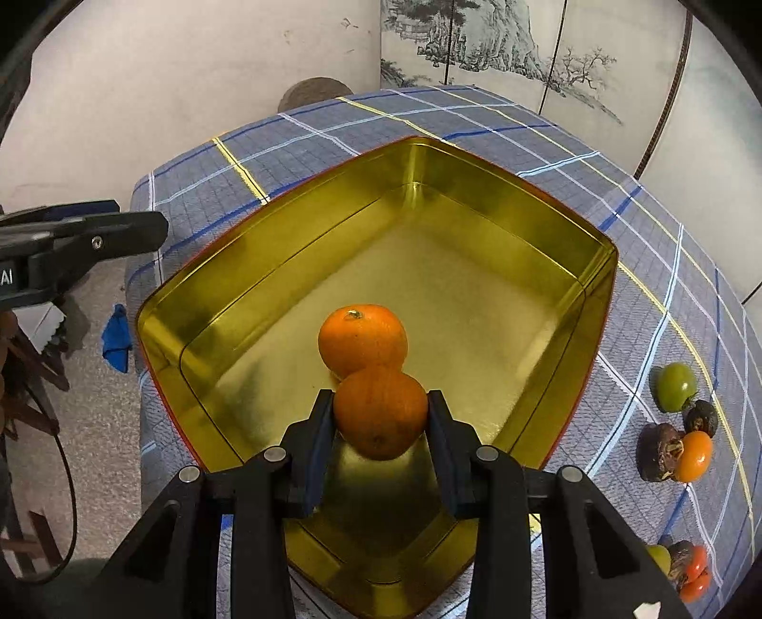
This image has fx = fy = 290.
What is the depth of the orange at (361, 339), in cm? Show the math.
Physical size ≈ 3.9 cm
Edge pixels: (318, 347), (405, 332)
Size in the image = √((405 - 318)² + (347 - 332)²) = 88 px
Depth = focal length · physical size / size in the image = 290 · 3.9 / 88 = 12.9 cm
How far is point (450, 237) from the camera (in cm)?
20.0
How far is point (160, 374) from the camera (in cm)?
9.9
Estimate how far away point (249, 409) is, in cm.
13.6
